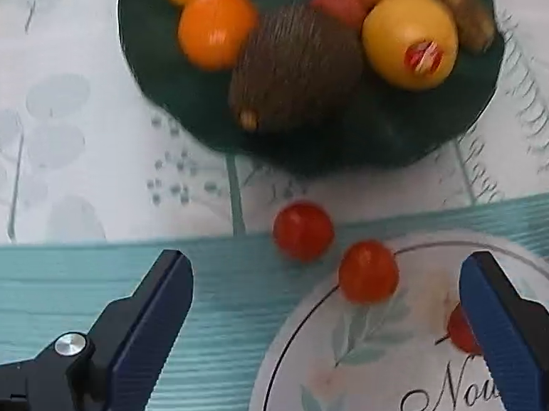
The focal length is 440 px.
distance between the avocado near (297, 69) and the yellow fruit near (408, 33): 0.068 metres
the avocado measured width: 0.054 metres
the small rough red fruit near (301, 229) width estimate: 0.027 metres
nearest to cam (the small rough red fruit near (301, 229)|the dark green plate): The small rough red fruit
